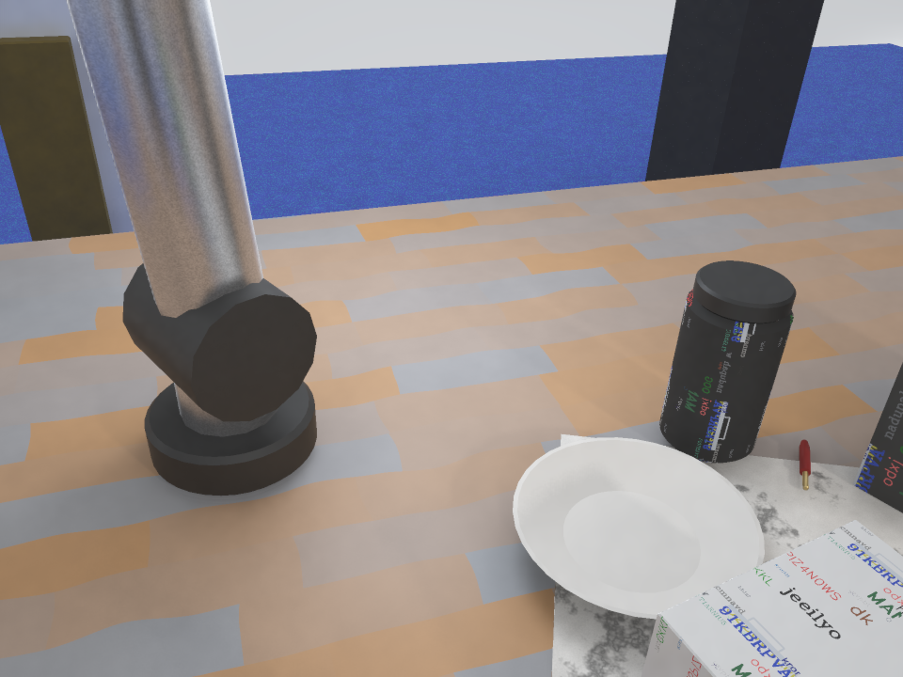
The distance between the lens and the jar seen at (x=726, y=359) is 53 cm.
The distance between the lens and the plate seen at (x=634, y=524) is 53 cm.
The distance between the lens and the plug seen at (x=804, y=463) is 58 cm.
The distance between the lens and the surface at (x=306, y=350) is 53 cm.
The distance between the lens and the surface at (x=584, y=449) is 56 cm.
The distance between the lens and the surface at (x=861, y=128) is 394 cm.
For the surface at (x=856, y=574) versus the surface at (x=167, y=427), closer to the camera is the surface at (x=856, y=574).
